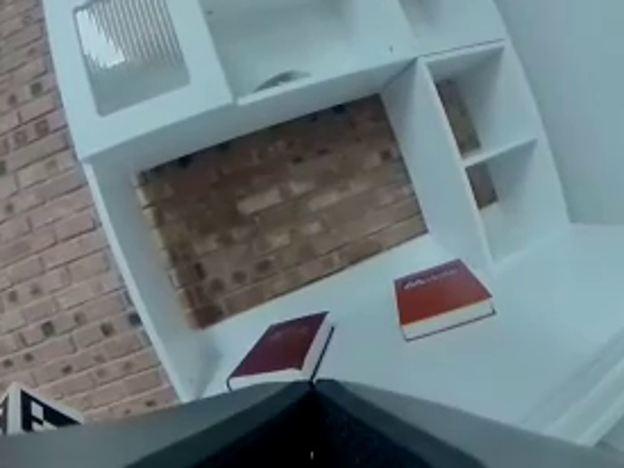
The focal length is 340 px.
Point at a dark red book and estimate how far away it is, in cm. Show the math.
Position in the image: (443, 296)
Edge pixels: (398, 312), (482, 284)
Span in the image = sqrt((482 - 398)^2 + (312 - 284)^2) = 89 px
Real span: about 16.9 cm
Depth = focal length * real span / span in the image = 340 * 16.9 / 89 = 64.6 cm
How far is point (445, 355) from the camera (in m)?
0.49
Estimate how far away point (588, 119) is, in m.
0.85
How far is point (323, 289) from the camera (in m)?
0.87
